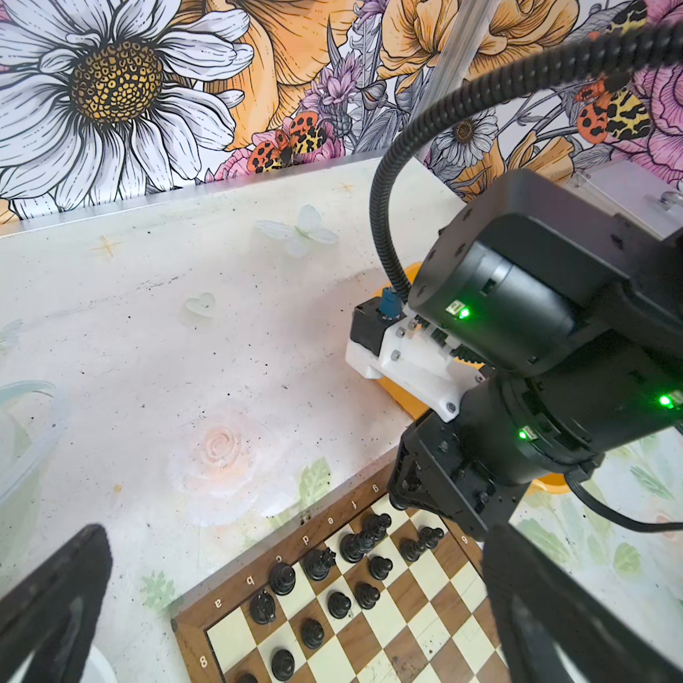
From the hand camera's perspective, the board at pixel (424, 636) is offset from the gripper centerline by 23.6cm down.
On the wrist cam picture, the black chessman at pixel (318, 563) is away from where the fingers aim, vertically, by 19.1cm down.
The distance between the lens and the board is 29.0cm.
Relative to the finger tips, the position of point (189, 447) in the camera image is higher.
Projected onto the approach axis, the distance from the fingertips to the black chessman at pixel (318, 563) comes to 12.4cm.
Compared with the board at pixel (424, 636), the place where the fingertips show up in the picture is higher.
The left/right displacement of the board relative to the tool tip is 9.7cm right.
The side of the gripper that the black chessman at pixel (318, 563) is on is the right.
